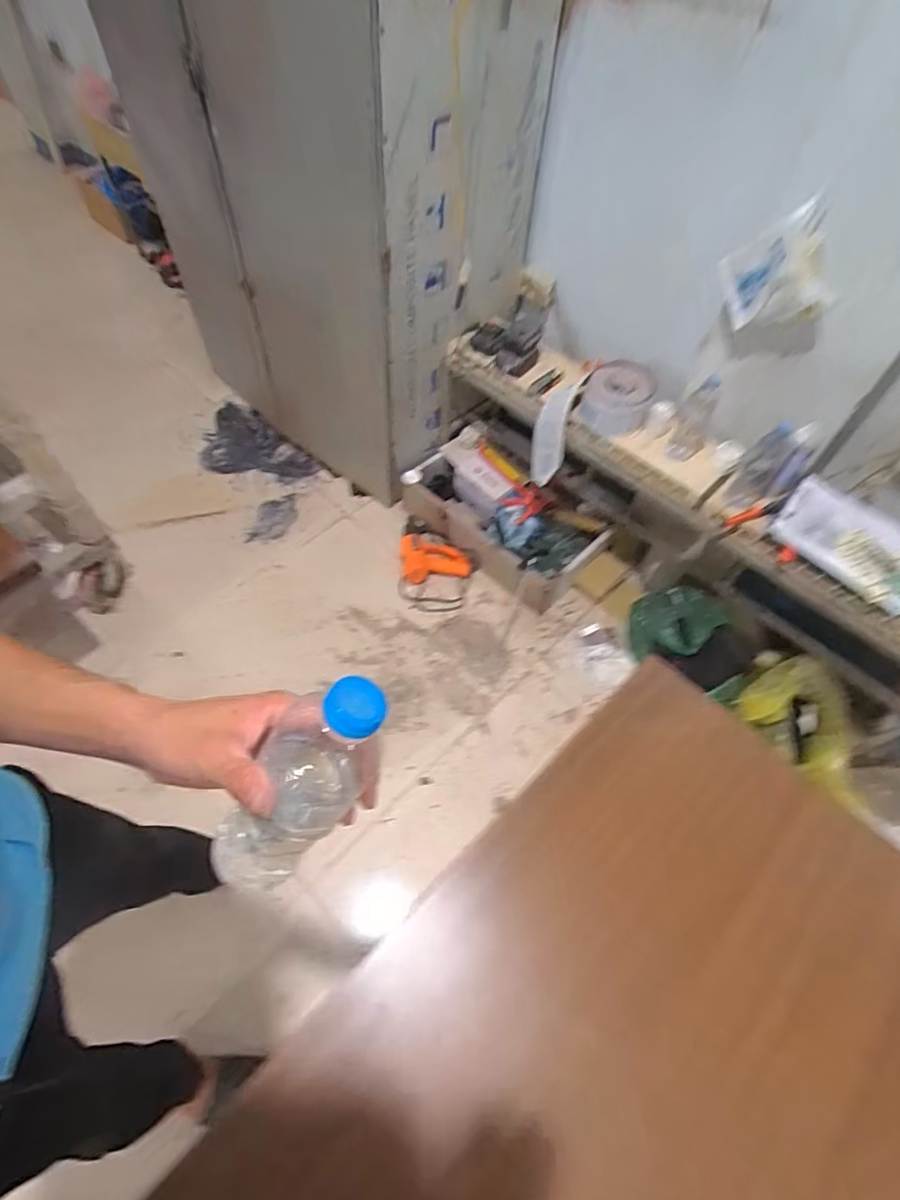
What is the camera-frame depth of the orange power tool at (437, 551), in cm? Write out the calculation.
Edge pixels: (400, 564), (474, 565)
Actual size across the line of sight ≈ 23.8 cm
Size in pixels = √((474 - 400)² + (565 - 564)²) = 74 px
Focal length ≈ 550 px
Depth = focal length · actual size / size in pixels = 550 · 23.8 / 74 = 176.9 cm
